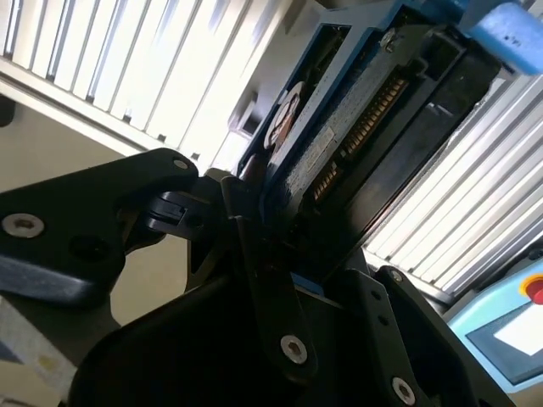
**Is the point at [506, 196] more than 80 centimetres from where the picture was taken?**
No

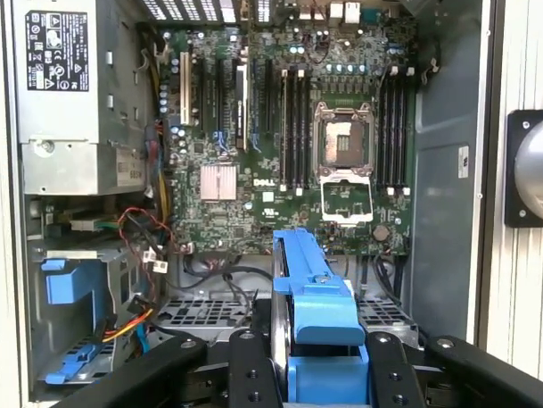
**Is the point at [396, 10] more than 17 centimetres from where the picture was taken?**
Yes

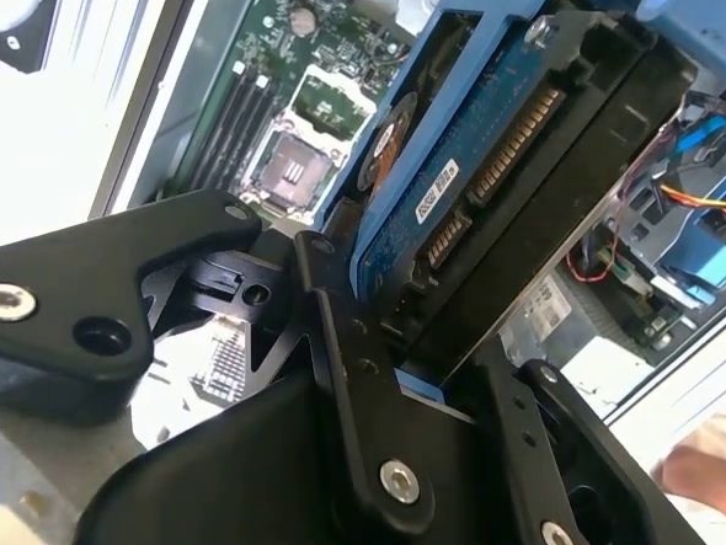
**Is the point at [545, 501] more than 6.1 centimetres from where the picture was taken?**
Yes

